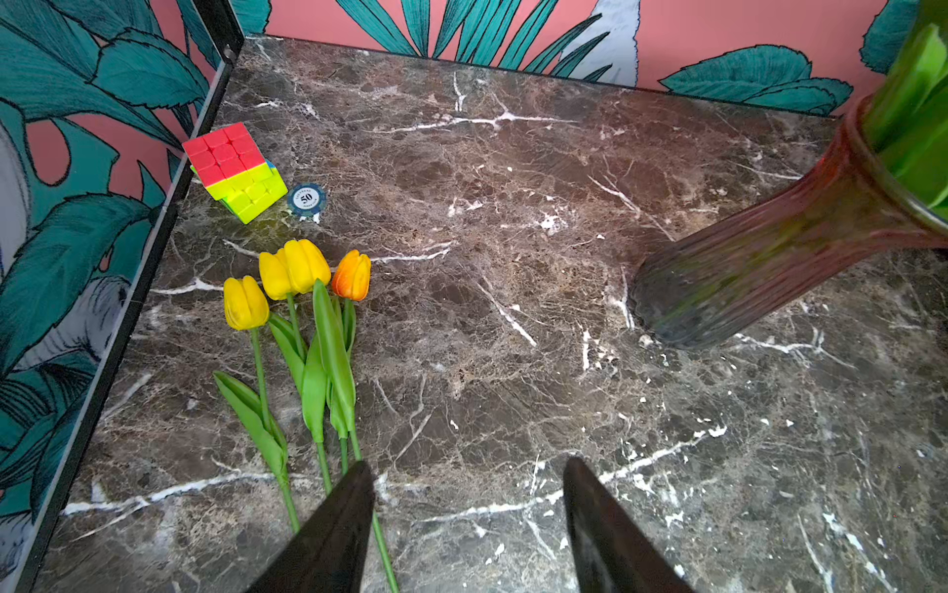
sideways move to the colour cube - Left: 208 mm
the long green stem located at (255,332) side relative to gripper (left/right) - Left
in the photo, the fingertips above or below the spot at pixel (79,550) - Above
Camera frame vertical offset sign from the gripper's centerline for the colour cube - Up
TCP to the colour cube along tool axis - 256 mm
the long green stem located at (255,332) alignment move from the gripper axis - Left: 189 mm; down: 81 mm
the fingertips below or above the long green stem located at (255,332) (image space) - Below
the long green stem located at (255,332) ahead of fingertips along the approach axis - 188 mm
